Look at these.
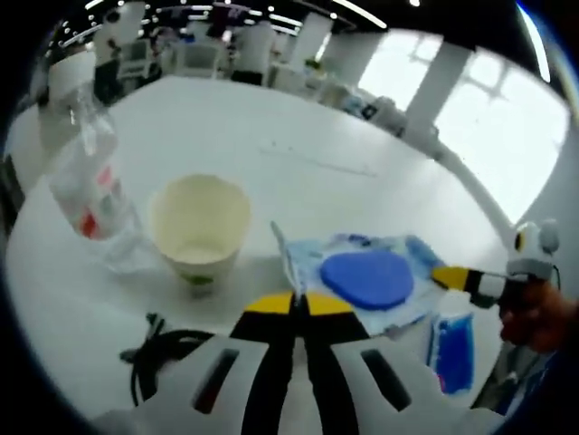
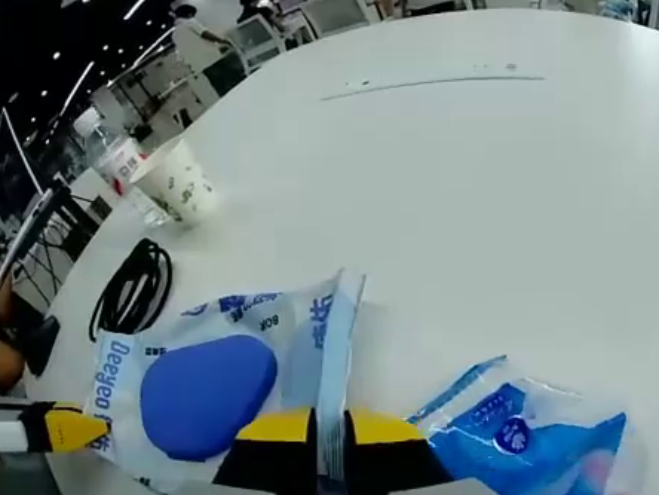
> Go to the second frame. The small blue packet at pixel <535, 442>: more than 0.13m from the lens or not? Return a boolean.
false
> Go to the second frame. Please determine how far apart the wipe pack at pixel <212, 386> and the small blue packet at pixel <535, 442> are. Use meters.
about 0.153m
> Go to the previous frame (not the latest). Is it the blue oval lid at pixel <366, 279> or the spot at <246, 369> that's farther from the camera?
the blue oval lid at pixel <366, 279>
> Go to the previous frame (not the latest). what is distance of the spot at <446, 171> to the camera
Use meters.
about 1.204m
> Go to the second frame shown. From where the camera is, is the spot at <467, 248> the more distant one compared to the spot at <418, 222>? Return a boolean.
false
